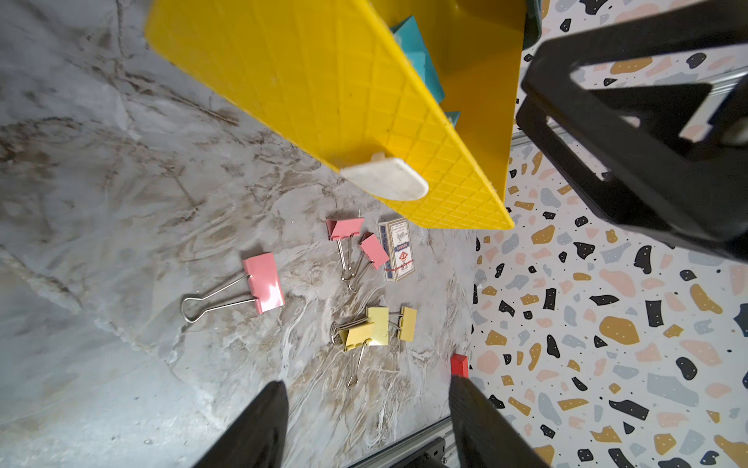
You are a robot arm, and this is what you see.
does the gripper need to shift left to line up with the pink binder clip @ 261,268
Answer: yep
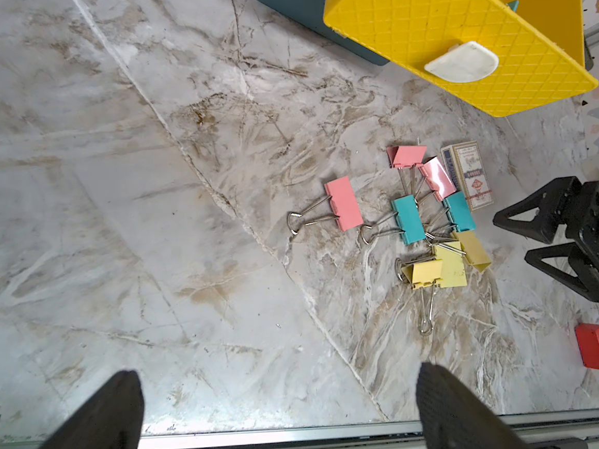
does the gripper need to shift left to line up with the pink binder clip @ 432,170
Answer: nope
